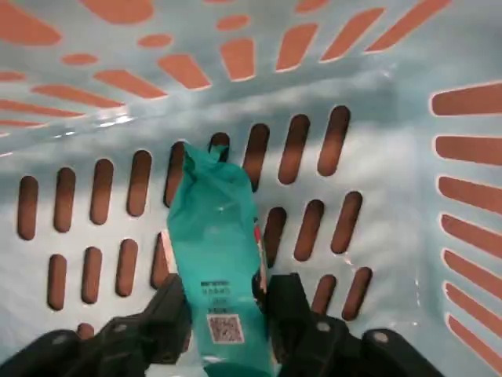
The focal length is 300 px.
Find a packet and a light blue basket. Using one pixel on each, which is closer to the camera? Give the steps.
Packet: at (212, 219), depth ≈ 10.5 cm
Light blue basket: at (427, 235), depth ≈ 16.6 cm
Compare the depths: 10.5 < 16.6
Answer: packet
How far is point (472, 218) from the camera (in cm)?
13.1
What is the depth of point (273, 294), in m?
0.122
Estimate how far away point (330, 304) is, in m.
0.186
